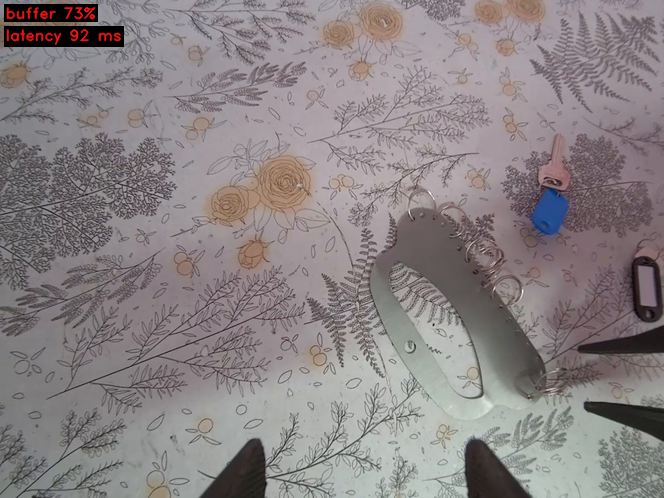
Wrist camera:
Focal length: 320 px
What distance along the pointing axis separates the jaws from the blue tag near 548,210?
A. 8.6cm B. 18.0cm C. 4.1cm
B. 18.0cm
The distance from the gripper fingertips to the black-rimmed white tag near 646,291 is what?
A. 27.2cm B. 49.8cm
A. 27.2cm
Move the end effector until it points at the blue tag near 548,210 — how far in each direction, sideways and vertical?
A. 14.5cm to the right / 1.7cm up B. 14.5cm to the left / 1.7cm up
A. 14.5cm to the right / 1.7cm up
